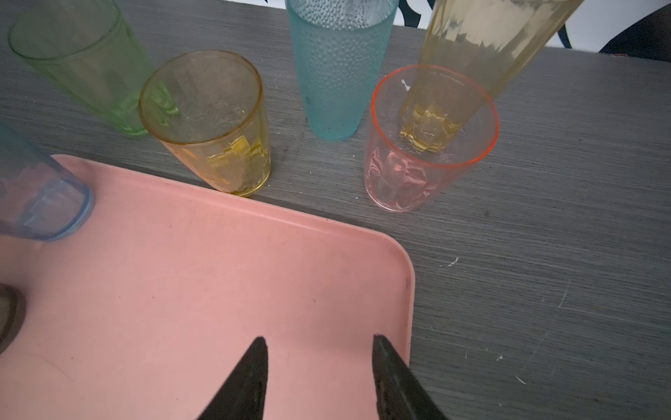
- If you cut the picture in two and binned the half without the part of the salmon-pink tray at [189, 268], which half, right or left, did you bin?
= right
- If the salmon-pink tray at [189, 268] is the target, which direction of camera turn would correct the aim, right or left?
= left
